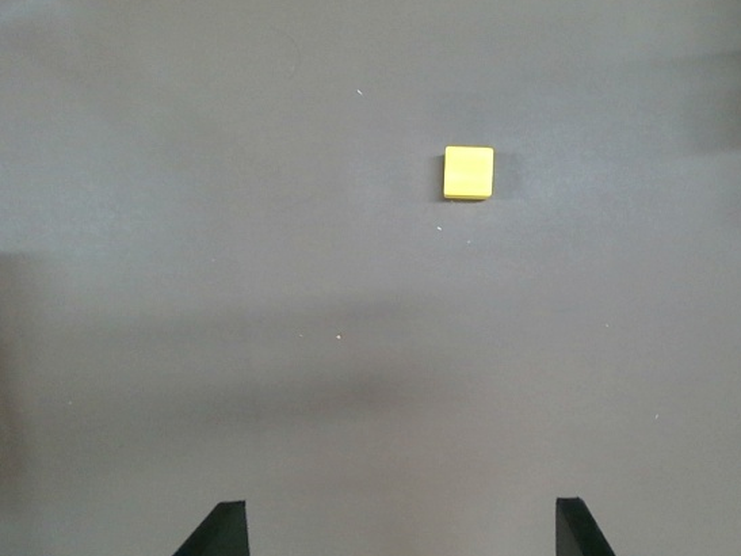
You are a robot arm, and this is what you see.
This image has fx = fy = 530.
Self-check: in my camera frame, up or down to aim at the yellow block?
Up
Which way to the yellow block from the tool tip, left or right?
Right
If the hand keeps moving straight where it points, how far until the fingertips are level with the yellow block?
Around 0.399 metres
